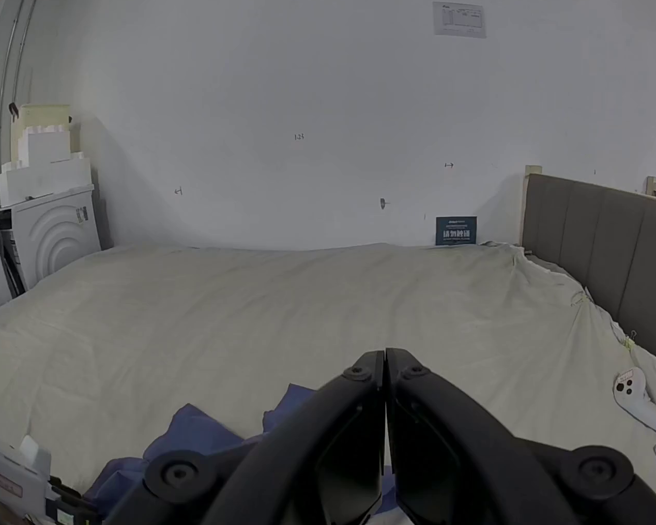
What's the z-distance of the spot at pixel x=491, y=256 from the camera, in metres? 0.916 m.
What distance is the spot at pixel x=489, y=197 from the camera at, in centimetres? 105.5 cm.
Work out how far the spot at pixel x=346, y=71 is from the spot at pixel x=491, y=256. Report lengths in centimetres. 90.7 cm.
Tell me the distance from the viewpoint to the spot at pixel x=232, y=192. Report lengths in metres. 1.262 m.
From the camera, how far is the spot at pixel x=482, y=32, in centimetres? 81.4 cm.
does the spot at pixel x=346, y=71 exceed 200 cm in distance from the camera No.
